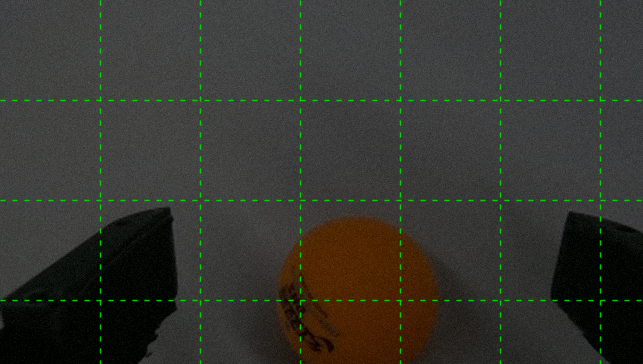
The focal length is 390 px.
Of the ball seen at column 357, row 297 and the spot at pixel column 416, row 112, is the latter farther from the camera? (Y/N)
Y
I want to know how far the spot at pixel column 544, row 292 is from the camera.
4.5 inches.
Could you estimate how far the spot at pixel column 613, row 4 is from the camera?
I'd say 6.6 inches.
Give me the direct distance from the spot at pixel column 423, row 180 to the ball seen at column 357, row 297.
Roughly 2.5 inches.
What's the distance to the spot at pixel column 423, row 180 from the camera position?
Its depth is about 5.2 inches.
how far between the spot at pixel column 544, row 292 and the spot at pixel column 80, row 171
The distance is about 6.3 inches.
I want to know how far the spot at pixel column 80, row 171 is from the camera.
About 5.5 inches.
